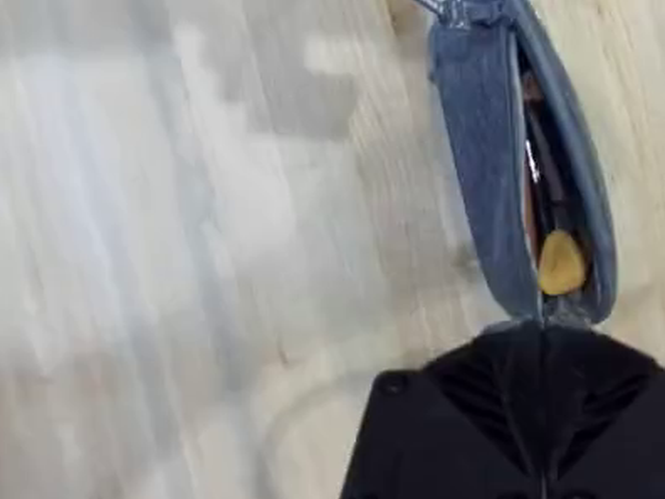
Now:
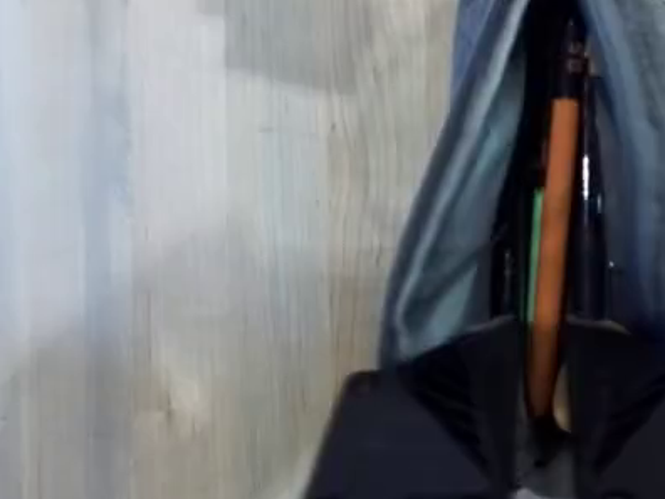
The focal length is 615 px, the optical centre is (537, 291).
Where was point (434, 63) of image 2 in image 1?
[413, 106]
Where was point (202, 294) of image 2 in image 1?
[290, 278]
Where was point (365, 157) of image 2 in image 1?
[382, 170]
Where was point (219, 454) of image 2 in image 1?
[327, 378]
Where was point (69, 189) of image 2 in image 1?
[171, 227]
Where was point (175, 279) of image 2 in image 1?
[268, 272]
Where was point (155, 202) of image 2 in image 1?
[241, 224]
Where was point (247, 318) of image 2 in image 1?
[326, 286]
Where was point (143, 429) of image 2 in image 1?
[268, 376]
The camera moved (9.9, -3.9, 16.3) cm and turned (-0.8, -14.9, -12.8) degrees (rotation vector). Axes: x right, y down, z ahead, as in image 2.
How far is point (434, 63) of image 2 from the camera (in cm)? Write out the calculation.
In image 1: (413, 106)
Lens distortion: small
Corrected for the turn = (413, 106) rotated by (0.8, 14.9, 12.8) degrees = (618, 93)
Disparity in x = 618 - 434 = 184 px
Pixels from centre = 618 - 537 = 81 px
Depth = (focal length · move right - pixels from centre · move ahead) / disparity = (615 · 9.9 - 81 · 16.3) / 184 = (6088.5 - 1320.3) / 184 = 4768.2 / 184 = 25.9 cm
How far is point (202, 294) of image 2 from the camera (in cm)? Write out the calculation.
In image 1: (290, 278)
Lens distortion: small
Corrected for the turn = (290, 278) rotated by (0.8, 14.9, 12.8) degrees = (470, 237)
Disparity in x = 470 - 202 = 268 px
Pixels from centre = 470 - 537 = -67 px
Depth = (focal length · move right - pixels from centre · move ahead) / disparity = (615 · 9.9 - (-67) · 16.3) / 268 = (6088.5 - (-1092.1)) / 268 = 7180.6 / 268 = 26.8 cm
